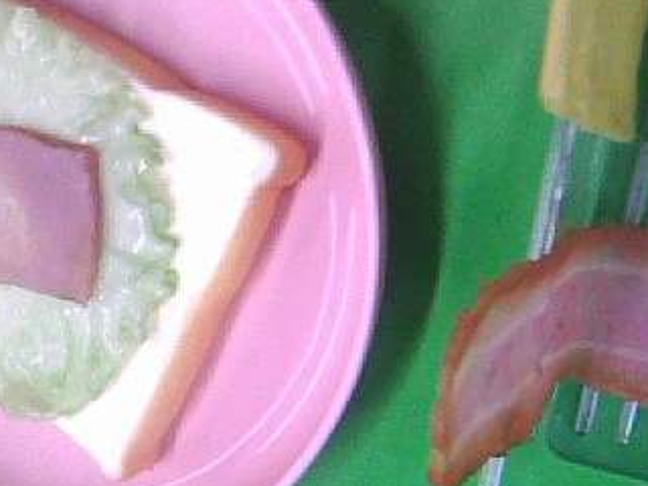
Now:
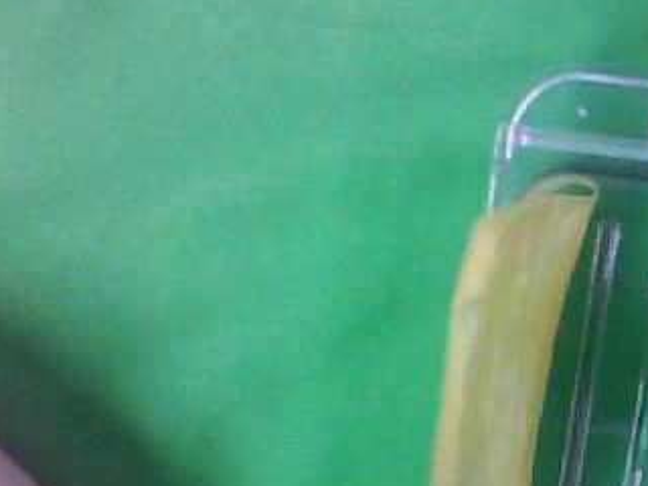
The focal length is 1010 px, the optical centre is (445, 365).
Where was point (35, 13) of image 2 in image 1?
out of view
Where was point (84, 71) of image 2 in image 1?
out of view
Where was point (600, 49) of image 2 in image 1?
out of view
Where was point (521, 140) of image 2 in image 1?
out of view
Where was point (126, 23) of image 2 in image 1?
out of view
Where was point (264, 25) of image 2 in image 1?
out of view
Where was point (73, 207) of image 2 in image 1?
out of view
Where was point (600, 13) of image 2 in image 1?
out of view
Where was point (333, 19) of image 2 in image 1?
out of view
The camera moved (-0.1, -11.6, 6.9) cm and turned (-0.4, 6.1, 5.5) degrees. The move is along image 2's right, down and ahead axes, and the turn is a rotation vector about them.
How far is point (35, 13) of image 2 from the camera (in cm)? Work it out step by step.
Match in image 1: out of view, so can't triangulate
Depth by eye ≈ 18.0 cm
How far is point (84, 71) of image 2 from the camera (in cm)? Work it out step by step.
Match in image 1: out of view, so can't triangulate
Depth by eye ≈ 18.1 cm
